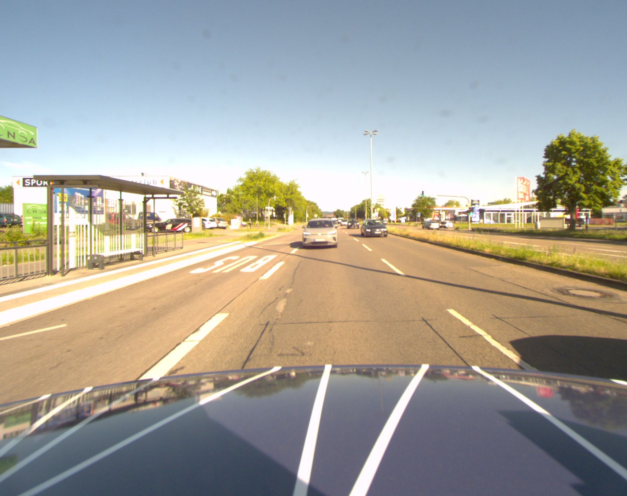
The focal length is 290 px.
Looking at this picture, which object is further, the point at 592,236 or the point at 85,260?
the point at 592,236

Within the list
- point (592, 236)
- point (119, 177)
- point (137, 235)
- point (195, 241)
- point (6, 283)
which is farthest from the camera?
point (119, 177)

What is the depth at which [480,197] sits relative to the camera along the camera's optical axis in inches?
2819

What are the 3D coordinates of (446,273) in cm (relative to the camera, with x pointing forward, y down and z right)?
(845, 75, 399)

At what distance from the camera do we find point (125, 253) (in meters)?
10.2

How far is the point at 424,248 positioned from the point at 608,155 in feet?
91.1

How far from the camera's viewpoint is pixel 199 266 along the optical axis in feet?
37.8

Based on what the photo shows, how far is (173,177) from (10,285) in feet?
104

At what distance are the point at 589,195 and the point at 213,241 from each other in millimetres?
35299

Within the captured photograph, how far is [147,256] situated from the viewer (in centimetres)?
1186

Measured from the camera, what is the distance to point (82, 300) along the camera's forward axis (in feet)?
21.6

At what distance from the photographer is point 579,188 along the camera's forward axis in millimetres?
27650

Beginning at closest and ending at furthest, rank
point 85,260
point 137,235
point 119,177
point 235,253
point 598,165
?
point 85,260 → point 137,235 → point 235,253 → point 598,165 → point 119,177

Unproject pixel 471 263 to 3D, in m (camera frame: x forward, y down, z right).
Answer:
(9.86, 0.53, 5.58)

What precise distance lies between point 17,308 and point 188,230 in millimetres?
24696

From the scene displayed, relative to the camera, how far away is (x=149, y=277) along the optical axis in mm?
8877

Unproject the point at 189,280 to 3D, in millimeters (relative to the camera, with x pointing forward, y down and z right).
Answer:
(8649, 910, -3577)

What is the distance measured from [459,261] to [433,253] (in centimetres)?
247

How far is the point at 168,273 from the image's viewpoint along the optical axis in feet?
32.0

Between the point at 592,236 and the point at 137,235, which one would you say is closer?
the point at 137,235

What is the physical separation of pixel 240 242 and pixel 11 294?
45.0ft

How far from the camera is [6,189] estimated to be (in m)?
83.3

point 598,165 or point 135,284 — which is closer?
point 135,284
